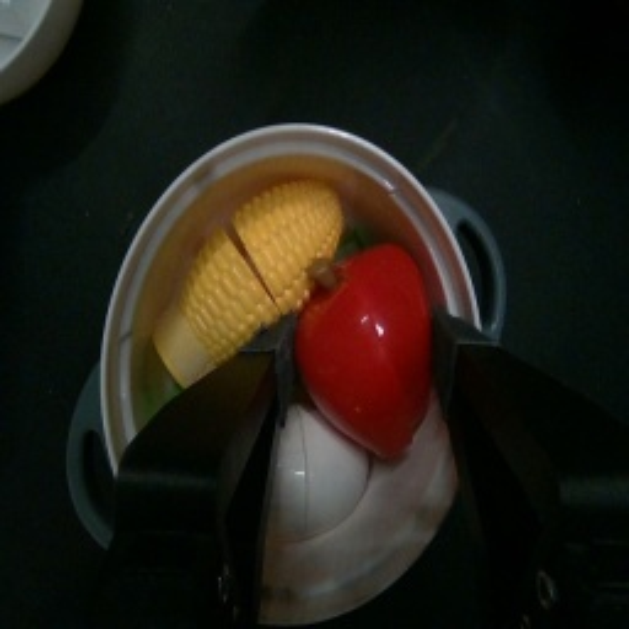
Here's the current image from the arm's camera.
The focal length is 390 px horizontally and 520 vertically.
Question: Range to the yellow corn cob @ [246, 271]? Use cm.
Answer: The depth at the yellow corn cob @ [246, 271] is 13.3 cm.

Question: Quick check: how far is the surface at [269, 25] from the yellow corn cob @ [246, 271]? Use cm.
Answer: The actual distance between the surface at [269, 25] and the yellow corn cob @ [246, 271] is close to 8.1 cm.

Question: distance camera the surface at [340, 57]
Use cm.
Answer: The camera's distance to the surface at [340, 57] comes out to 15.8 cm.

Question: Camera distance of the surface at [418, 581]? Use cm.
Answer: The camera is separated from the surface at [418, 581] by 16.8 cm.

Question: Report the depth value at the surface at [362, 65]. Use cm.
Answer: Relative to the camera, the surface at [362, 65] sits at a depth of 15.8 cm.

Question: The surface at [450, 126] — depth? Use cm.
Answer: From where the picture was taken, the surface at [450, 126] is about 16.0 cm away.

